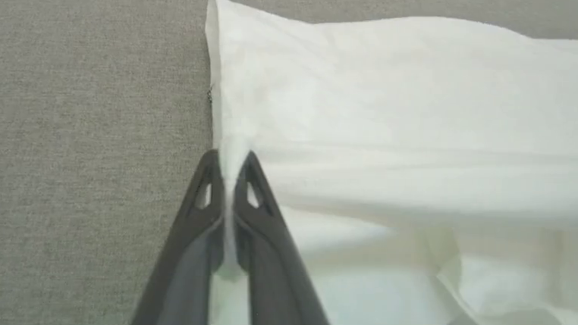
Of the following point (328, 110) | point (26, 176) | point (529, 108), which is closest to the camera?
point (26, 176)

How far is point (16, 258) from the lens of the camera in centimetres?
13.4

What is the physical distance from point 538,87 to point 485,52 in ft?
0.125

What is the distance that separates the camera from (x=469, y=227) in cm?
17.2

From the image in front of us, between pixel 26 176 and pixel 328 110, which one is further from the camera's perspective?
pixel 328 110

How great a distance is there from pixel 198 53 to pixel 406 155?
0.451 ft

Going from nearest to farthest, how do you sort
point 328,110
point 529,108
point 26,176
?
point 26,176
point 328,110
point 529,108

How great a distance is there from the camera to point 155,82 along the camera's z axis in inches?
8.14

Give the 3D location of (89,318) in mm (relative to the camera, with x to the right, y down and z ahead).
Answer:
(-73, 59, 130)

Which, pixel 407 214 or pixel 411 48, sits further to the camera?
pixel 411 48

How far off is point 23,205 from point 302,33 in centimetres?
18.7

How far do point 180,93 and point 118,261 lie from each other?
0.102 meters

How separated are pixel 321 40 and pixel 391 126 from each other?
7.7 cm

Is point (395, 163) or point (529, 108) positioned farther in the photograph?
point (529, 108)

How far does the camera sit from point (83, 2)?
24.5cm

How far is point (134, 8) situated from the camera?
0.250 meters

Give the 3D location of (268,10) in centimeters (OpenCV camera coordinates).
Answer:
(-1.5, -11.6, 27.8)

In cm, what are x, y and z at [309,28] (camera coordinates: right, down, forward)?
(1.3, -8.9, 24.7)

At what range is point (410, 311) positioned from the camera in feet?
0.506

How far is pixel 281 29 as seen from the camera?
23.3 centimetres

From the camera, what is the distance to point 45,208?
0.148 meters

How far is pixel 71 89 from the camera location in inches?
7.50

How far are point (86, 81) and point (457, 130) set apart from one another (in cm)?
20.6
